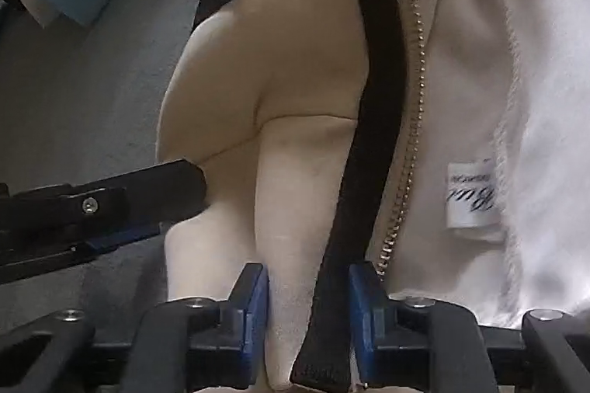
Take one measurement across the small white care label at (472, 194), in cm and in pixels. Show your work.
Physical span ≈ 1.5 cm
Edges: (446, 198), (495, 192)
Apparent span = sqrt((495 - 446)^2 + (198 - 192)^2) = 49 px
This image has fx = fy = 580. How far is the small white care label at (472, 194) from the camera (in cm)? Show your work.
Depth = focal length * physical span / apparent span = 580 * 1.5 / 49 = 17.8 cm
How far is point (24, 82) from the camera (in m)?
0.48
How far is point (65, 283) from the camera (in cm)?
30.6
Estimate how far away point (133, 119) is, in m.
0.32
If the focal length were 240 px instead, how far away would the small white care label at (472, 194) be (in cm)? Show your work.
Depth = focal length * physical span / apparent span = 240 * 1.5 / 49 = 7.3 cm
